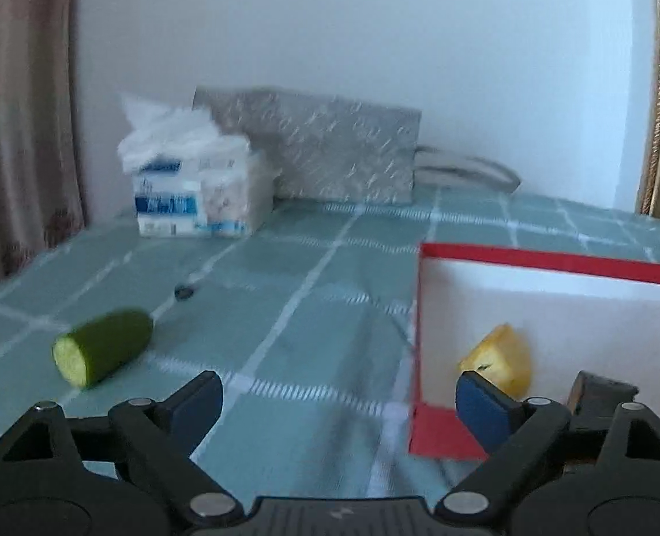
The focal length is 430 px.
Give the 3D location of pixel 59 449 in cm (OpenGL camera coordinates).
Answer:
(-5.5, -3.6, -6.9)

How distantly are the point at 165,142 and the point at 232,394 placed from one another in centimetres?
29.5

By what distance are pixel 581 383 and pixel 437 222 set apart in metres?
0.314

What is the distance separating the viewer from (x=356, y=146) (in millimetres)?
503

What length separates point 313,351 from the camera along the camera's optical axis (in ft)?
0.857

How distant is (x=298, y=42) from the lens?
746mm

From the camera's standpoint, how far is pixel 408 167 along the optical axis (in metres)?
0.504

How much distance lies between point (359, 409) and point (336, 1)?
0.748 metres

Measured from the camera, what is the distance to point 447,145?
2.489ft

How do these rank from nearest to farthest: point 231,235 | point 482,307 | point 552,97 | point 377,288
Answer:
point 482,307 < point 377,288 < point 231,235 < point 552,97

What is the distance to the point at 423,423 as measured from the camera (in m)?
0.175

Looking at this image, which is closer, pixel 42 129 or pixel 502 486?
pixel 502 486

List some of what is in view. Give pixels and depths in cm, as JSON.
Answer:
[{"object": "bench", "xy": [322, 293], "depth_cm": 32.6}, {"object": "red tray", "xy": [564, 259], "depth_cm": 31.9}]

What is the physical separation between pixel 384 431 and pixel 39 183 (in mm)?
983

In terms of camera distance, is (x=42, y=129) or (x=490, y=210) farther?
(x=42, y=129)

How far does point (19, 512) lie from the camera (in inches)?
1.85

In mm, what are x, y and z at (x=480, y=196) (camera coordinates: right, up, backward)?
(211, 101, -575)

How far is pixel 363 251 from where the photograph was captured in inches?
15.69
